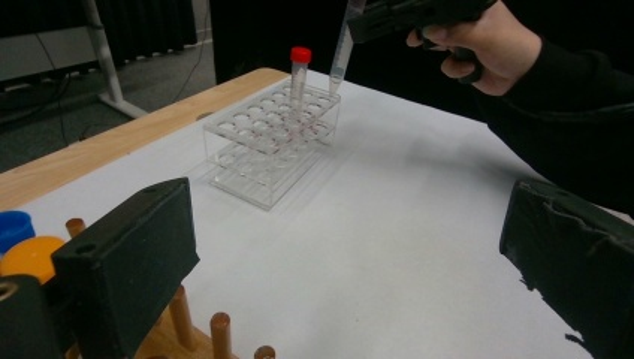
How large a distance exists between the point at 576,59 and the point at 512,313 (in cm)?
24.9

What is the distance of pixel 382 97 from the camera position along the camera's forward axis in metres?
0.59

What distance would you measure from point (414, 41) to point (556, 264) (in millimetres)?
317

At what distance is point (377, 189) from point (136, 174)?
0.27m

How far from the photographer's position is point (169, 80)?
2054 mm

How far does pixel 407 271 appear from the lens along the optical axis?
29.1 cm

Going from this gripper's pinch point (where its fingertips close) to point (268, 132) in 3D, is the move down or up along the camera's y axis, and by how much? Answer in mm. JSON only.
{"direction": "up", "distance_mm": 54}

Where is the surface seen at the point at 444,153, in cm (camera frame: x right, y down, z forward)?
(18.1, -3.8, 45.9)

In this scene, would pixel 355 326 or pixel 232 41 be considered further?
pixel 232 41

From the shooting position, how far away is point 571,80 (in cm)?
31.1

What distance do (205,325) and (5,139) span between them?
173.8cm

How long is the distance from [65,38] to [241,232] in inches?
65.11

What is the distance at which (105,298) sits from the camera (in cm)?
5.8

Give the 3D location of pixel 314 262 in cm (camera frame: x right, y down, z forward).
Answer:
(-0.2, 7.3, 28.8)

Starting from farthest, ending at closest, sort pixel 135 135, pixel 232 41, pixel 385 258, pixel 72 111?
1. pixel 72 111
2. pixel 232 41
3. pixel 135 135
4. pixel 385 258

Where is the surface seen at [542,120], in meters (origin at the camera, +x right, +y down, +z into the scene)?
(0.242, -0.064, 0.347)

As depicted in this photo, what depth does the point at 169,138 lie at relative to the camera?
417 millimetres

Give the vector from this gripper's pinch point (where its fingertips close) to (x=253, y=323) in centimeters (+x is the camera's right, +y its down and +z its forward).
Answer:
(-5.7, 9.9, 12.5)

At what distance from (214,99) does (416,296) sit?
1.495ft

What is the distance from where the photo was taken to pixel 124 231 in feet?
0.21

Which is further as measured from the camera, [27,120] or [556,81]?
[27,120]

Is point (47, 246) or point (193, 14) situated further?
point (193, 14)

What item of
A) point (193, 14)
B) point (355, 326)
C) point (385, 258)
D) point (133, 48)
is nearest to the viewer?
point (355, 326)

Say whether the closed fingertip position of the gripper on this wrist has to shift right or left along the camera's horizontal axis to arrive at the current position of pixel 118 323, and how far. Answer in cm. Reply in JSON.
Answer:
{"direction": "left", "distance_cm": 4.7}

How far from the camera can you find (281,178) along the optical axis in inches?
14.69

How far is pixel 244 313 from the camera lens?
24.4cm

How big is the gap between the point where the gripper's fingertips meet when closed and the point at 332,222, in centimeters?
22.0
